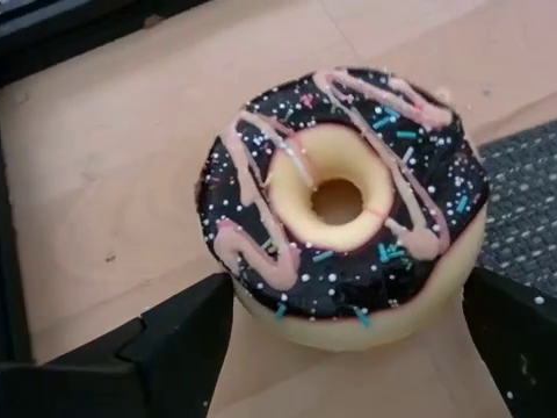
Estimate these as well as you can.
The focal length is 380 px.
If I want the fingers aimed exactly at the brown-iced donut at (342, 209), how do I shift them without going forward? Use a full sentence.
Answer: The gripper is lined up with the brown-iced donut at (342, 209) once it moves 1 millimeter left and 21 millimeters up.
